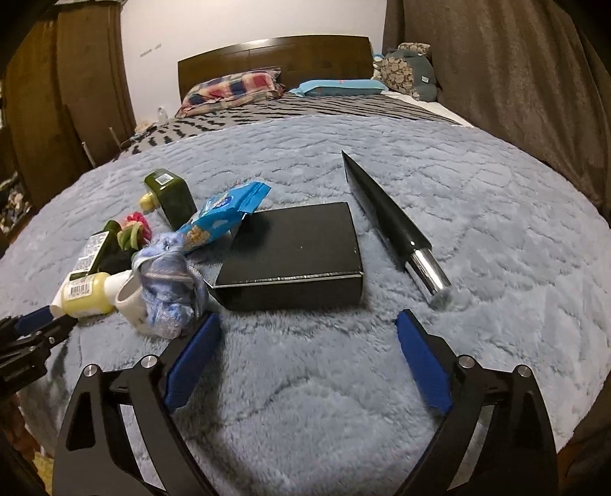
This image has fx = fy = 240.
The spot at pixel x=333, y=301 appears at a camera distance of 11.1 centimetres.
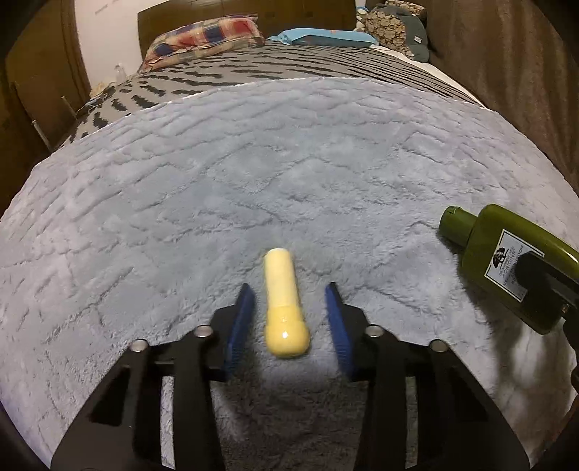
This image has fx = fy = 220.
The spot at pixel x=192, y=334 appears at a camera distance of 7.2 centimetres.
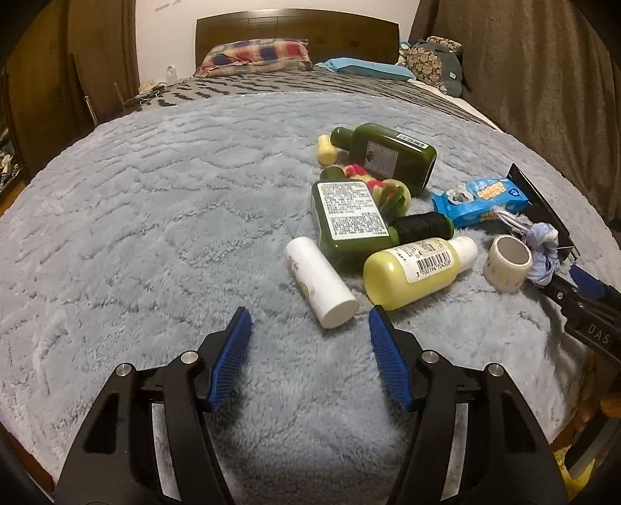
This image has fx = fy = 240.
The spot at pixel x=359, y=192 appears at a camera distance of 15.3 centimetres.
